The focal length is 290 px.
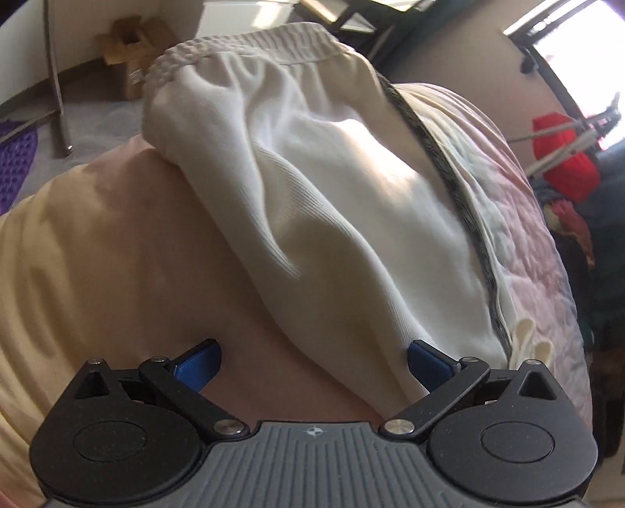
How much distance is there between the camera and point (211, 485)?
0.134ft

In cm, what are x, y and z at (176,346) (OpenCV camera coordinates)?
(-7.3, 4.1, 14.0)

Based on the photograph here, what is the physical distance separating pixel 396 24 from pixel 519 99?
806 mm

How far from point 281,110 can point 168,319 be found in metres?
0.14

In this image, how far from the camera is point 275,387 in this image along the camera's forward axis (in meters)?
0.15

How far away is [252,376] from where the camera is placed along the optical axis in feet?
0.48

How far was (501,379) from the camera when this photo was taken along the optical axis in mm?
79

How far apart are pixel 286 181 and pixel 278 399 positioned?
113 millimetres

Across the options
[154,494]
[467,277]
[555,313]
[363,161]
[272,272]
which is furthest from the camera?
[555,313]

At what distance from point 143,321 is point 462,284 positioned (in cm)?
23.3

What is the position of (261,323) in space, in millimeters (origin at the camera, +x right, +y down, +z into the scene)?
(-27, 28, 148)

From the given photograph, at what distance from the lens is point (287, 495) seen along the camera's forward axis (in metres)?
0.04

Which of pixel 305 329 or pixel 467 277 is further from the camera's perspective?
pixel 467 277

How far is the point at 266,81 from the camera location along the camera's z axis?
6.17 inches

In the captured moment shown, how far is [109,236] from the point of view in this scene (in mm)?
138

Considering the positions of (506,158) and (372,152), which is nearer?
(372,152)

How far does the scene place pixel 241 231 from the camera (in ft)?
0.40

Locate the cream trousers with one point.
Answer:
[313,188]
